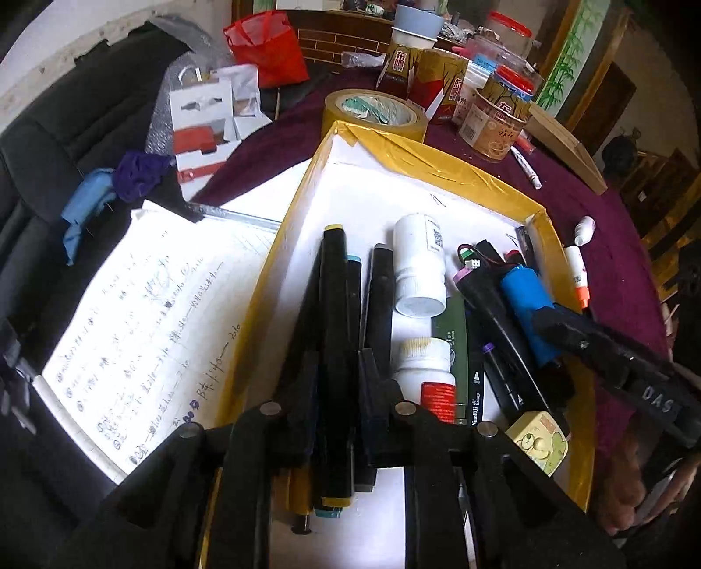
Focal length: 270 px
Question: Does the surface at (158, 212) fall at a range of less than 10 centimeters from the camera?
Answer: No

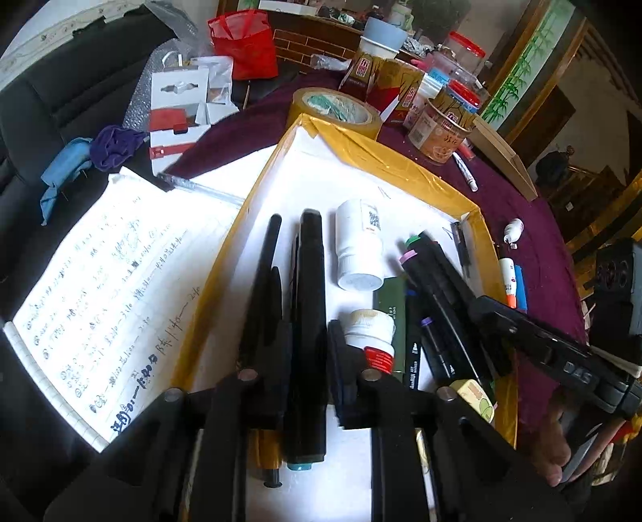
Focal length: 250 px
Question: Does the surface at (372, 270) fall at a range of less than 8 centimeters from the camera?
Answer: No

